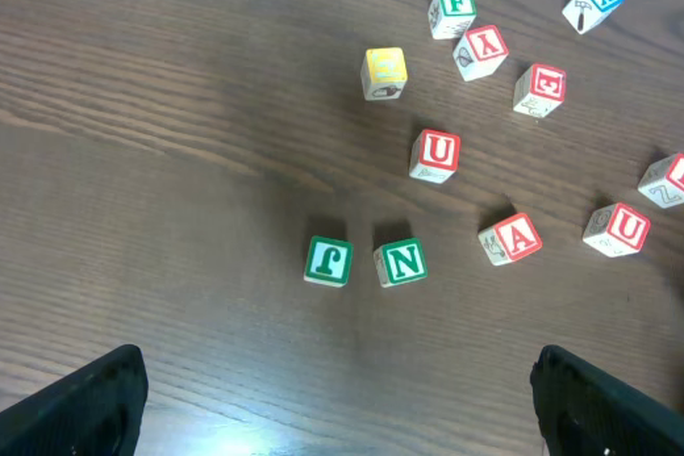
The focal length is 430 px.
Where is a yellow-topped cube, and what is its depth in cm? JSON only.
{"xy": [383, 74], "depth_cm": 34.6}
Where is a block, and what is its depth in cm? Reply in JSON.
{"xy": [617, 226], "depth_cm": 33.2}
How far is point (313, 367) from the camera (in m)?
0.316
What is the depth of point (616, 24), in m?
0.416
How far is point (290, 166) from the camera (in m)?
0.350
